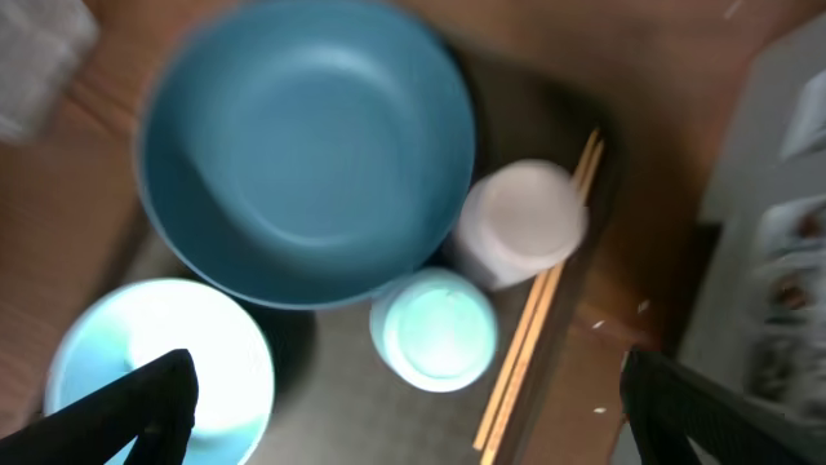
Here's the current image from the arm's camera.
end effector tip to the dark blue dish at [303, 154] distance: 9 inches
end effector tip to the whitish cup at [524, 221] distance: 6 inches
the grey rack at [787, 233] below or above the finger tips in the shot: above
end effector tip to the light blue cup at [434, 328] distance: 5 inches
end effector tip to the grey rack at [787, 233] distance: 11 inches
